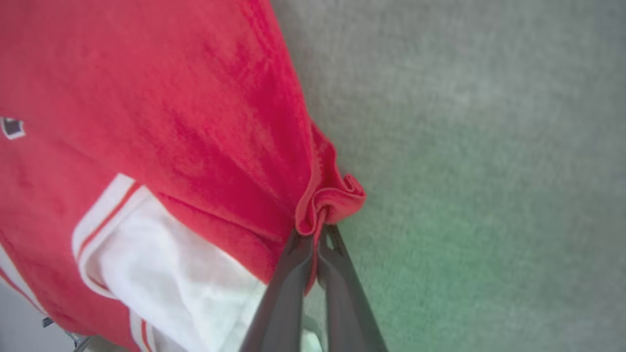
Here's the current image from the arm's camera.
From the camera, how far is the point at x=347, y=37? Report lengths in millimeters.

83

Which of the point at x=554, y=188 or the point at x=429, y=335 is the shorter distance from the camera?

point at x=554, y=188

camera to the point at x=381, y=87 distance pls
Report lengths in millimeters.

84

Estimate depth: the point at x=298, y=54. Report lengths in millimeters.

88

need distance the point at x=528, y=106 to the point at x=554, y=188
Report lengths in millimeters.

31

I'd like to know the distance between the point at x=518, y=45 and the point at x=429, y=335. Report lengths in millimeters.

118

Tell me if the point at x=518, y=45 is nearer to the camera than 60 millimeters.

No

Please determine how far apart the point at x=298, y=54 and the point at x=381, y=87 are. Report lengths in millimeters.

32

